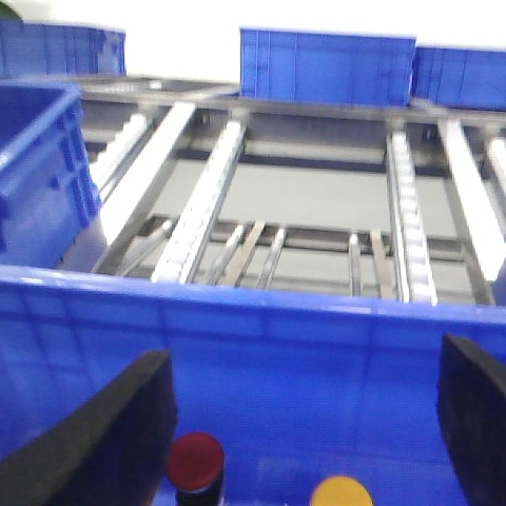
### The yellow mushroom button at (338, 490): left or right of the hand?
Pretty sure it's right.

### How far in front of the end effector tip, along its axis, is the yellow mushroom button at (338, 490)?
Roughly 5.6 in.

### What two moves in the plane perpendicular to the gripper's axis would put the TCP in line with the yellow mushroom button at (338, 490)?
Go 0.9 in right and 7.0 in down.

